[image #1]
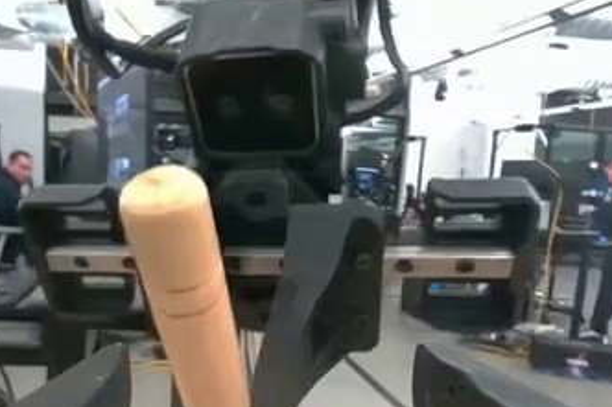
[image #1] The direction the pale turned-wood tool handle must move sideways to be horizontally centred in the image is right.
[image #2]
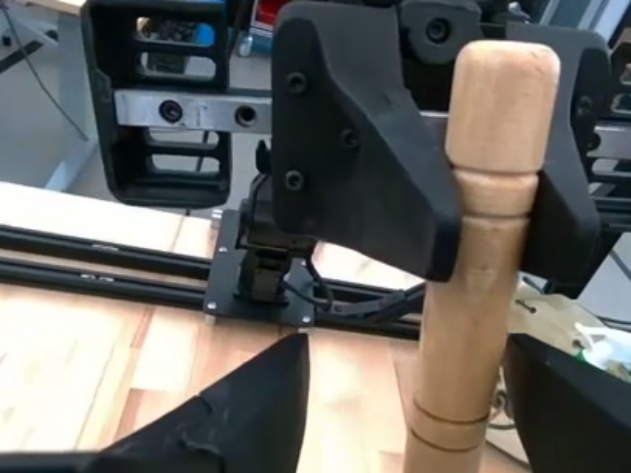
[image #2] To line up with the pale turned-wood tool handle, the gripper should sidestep right.
